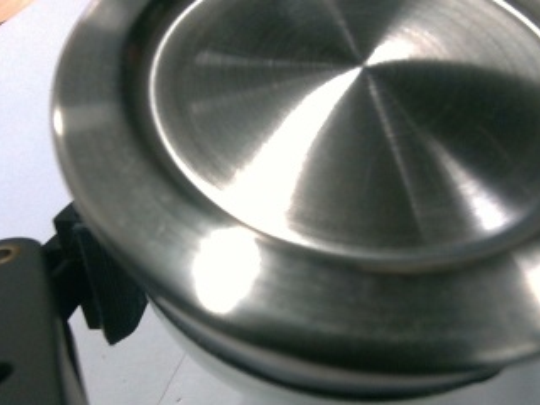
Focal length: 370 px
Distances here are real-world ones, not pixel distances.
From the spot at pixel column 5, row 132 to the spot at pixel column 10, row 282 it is ten inches.
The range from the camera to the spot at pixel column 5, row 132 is eleven inches.
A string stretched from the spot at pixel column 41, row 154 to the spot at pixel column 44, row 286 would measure nine inches.
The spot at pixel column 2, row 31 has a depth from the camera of thirteen inches.
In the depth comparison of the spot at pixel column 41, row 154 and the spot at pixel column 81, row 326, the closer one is the spot at pixel column 81, row 326.
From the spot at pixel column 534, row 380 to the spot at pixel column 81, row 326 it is ten inches.
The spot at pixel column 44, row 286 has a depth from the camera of three inches.
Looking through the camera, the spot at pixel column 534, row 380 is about seven inches away.
